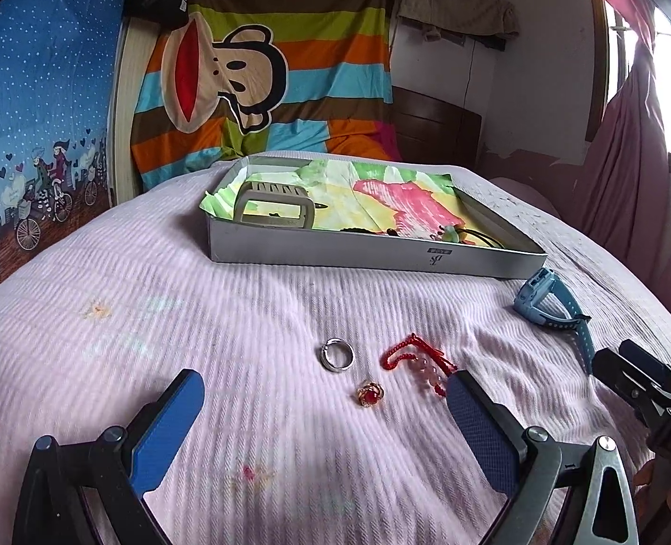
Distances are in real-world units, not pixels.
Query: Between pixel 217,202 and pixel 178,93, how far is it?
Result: 1278 mm
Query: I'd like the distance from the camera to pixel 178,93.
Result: 1007 mm
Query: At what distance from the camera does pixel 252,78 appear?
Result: 1200 mm
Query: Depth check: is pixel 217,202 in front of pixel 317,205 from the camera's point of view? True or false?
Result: True
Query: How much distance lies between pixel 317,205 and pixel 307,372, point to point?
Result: 232 mm
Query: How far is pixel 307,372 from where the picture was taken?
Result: 147 mm
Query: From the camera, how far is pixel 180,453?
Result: 83 mm
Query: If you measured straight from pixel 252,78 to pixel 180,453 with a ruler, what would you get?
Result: 1582 mm
